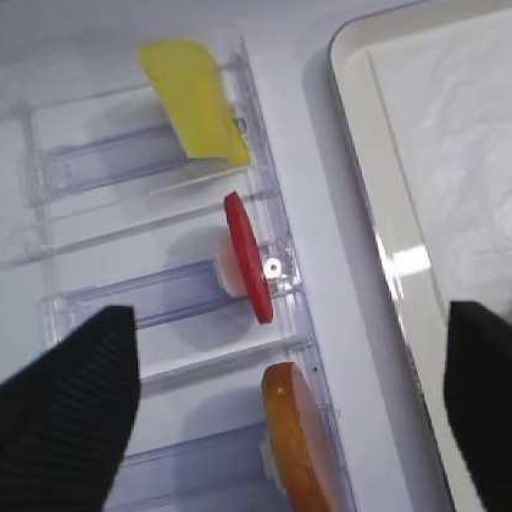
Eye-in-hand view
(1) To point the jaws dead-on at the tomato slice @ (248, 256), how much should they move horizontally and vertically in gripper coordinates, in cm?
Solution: left 2.3, then down 8.8
